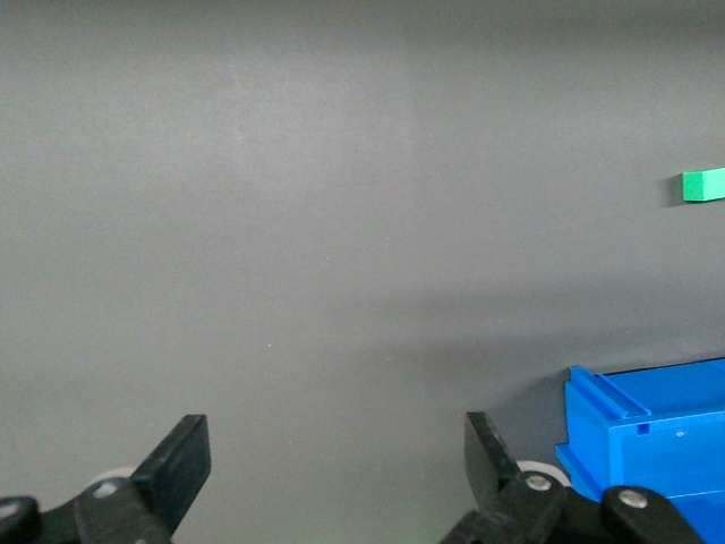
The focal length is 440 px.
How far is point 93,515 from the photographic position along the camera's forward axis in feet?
0.315

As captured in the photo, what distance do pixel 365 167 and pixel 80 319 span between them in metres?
0.425

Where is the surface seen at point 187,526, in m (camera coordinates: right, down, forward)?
(-0.263, 0.367, 0.641)

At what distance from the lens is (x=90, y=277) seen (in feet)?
1.864

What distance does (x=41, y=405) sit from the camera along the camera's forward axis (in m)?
0.603

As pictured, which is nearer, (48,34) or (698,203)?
(48,34)

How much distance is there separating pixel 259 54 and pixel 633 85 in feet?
1.474

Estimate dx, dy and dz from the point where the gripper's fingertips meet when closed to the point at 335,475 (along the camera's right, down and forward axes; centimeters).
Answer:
(-3.3, 22.1, 46.0)

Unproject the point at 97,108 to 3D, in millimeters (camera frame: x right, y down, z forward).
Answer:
(-325, -205, 528)

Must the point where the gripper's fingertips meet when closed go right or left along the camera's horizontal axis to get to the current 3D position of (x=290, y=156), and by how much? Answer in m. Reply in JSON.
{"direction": "left", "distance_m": 0.083}

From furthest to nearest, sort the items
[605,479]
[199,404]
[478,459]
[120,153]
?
[199,404] → [120,153] → [605,479] → [478,459]

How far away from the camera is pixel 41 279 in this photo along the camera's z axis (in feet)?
1.864

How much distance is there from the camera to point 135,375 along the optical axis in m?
0.595

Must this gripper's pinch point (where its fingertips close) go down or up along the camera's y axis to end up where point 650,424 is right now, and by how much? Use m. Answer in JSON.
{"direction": "down", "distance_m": 0.095}

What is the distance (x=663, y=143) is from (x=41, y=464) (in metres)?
0.938

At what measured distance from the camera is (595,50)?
1.693 ft

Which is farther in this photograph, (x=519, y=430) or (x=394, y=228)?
(x=519, y=430)

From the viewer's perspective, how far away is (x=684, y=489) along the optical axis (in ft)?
2.044

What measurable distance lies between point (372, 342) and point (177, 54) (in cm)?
42.7

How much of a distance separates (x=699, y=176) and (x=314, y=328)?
1.675ft

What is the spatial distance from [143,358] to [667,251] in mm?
707

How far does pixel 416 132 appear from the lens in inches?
21.02

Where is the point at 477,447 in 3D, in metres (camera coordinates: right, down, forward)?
(0.034, 0.052, 0.133)

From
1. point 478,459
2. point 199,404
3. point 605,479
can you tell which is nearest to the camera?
point 478,459

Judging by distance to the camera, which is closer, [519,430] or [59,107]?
[59,107]

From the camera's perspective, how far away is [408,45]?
1.689ft

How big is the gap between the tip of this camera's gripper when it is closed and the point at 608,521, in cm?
9.4
